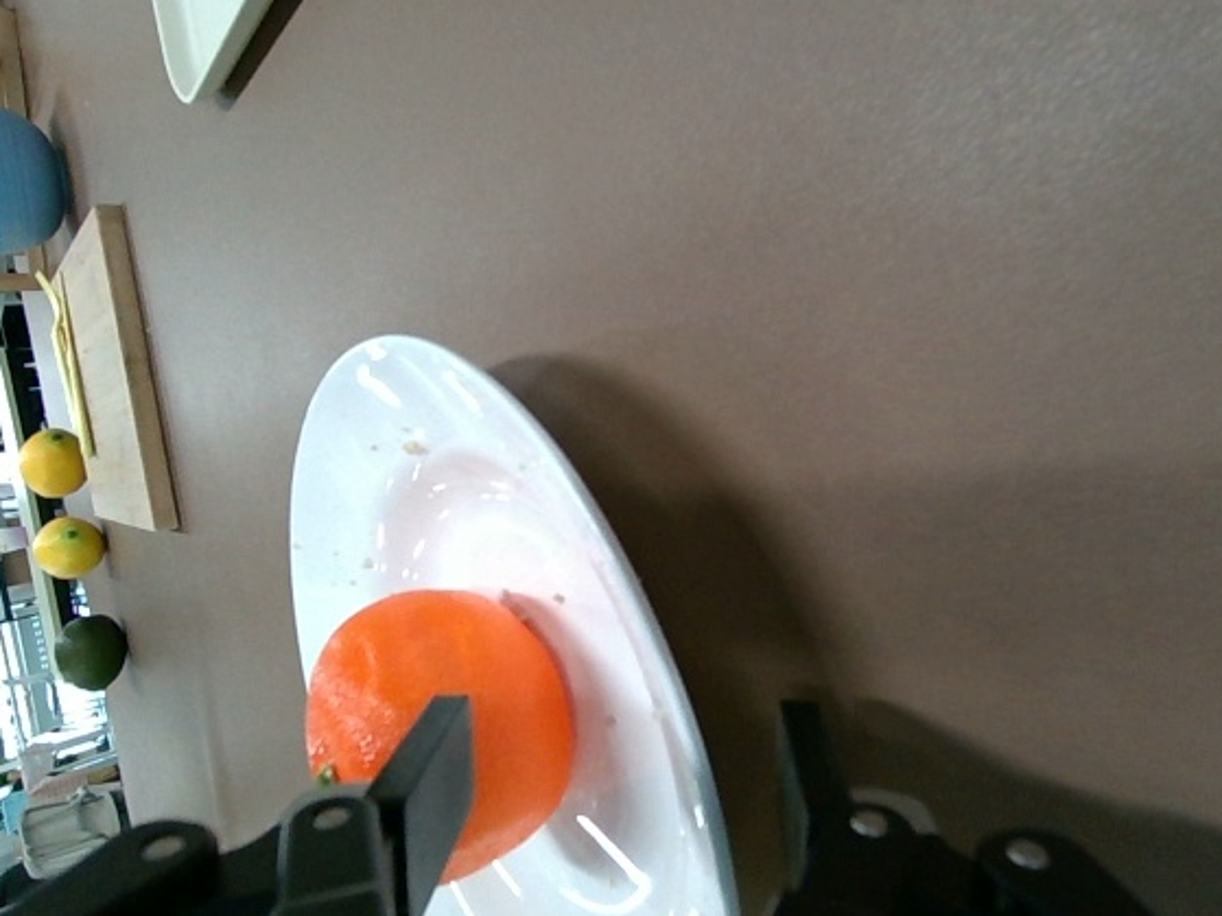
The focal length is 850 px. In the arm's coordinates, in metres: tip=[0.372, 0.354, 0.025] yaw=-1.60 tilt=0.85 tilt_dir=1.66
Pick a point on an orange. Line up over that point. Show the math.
Orange: at (412, 648)
Going straight down, the gripper lands at: (746, 684)
Offset right in the image ≈ -0.064 m
Offset up in the image ≈ 0.002 m
Image right, in the arm's axes = (cos(yaw), sin(yaw)) = (cos(-1.60), sin(-1.60)) = (-0.029, -1.000)
Image up, in the arm's axes = (-sin(yaw), cos(yaw)) = (1.000, -0.029)
Move = offset right × image right + offset up × image up = -0.064 × (-0.029, -1.000) + 0.002 × (1.000, -0.029) = (0.004, 0.064) m
Target = tip + move = (0.372, 0.354) + (0.004, 0.064) = (0.376, 0.418) m
Length of the move = √(0.004² + 0.064²) = 0.064 m
Lined up before the move (within 0.02 m)? 0.064 ≥ 0.02, so no
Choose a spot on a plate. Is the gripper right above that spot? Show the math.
Plate: at (431, 484)
Going straight down, the gripper lands at: (746, 684)
Offset right in the image ≈ -0.108 m
Offset up in the image ≈ 0.029 m
Image right, in the arm's axes = (cos(yaw), sin(yaw)) = (cos(-1.60), sin(-1.60)) = (-0.029, -1.000)
Image up, in the arm's axes = (-sin(yaw), cos(yaw)) = (1.000, -0.029)
Move = offset right × image right + offset up × image up = -0.108 × (-0.029, -1.000) + 0.029 × (1.000, -0.029) = (0.032, 0.107) m
Target = tip + move = (0.372, 0.354) + (0.032, 0.107) = (0.404, 0.461) m
Length of the move = √(0.032² + 0.107²) = 0.112 m
Lined up (within 0.02 m)? 0.112 ≥ 0.02, so no
